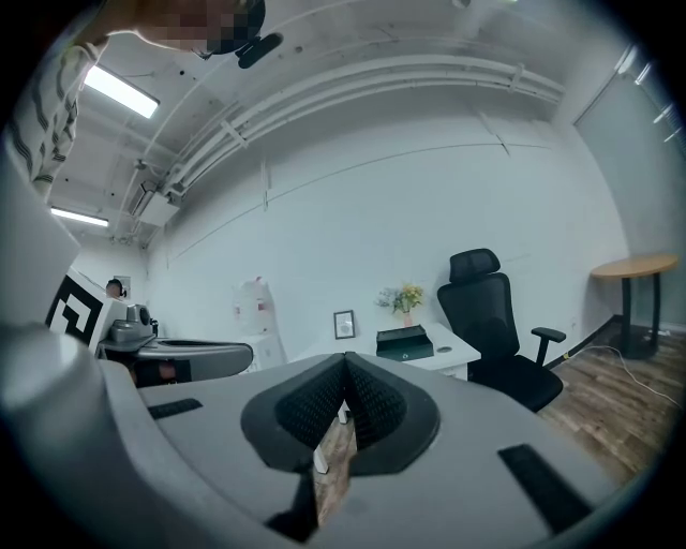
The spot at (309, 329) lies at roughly 128.4 centimetres from the camera.
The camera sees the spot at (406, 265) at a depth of 112.4 centimetres.
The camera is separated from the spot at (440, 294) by 98.5 centimetres.
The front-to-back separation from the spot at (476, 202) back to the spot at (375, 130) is 26.5 centimetres.
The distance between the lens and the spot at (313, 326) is 127.6 centimetres.
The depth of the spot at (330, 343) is 107.3 centimetres.
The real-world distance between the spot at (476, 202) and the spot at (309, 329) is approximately 170.3 centimetres.
